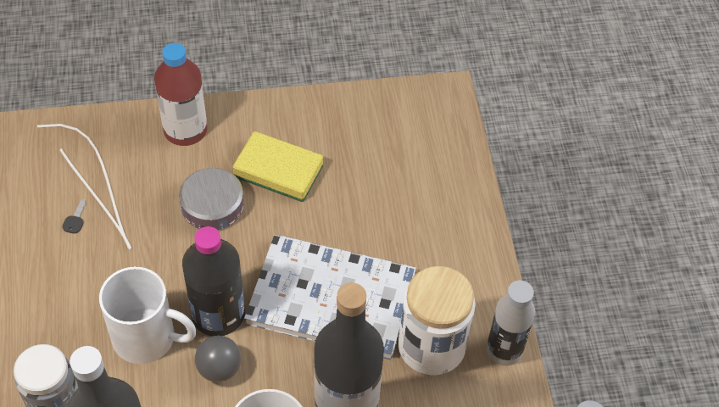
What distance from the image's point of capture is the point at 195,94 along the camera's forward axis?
1.598 metres

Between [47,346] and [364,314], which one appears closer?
[364,314]

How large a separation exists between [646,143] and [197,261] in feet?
4.409

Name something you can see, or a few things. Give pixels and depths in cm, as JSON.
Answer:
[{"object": "mug", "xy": [136, 303], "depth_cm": 150.7}]

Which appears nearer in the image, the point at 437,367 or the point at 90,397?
the point at 90,397

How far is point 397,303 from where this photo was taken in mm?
1523

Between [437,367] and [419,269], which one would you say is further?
[419,269]

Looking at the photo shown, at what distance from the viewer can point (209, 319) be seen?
1.469 m

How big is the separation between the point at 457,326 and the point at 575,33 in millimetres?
1397

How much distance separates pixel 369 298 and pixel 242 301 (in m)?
0.164

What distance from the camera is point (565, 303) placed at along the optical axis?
7.371ft

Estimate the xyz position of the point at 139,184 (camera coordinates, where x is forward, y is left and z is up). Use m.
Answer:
(1.634, 0.302, 0.026)

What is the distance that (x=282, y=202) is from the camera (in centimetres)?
162.5

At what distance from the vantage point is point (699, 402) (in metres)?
2.139

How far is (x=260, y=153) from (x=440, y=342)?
403 mm

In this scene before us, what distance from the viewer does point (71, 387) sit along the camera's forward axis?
4.546 ft

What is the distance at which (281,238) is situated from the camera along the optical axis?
1573 mm

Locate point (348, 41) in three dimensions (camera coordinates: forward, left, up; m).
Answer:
(2.602, 0.025, 0.353)
